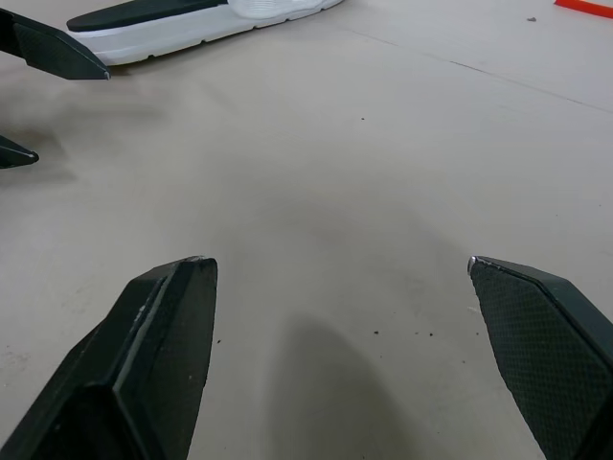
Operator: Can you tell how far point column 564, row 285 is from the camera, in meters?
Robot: 0.073 m
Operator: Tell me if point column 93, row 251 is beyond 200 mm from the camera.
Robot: No
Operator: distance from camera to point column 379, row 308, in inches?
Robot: 4.6 in
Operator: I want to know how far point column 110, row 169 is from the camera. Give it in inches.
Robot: 7.1 in
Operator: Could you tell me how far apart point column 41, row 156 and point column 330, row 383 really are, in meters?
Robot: 0.188 m
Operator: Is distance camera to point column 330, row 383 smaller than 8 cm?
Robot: No
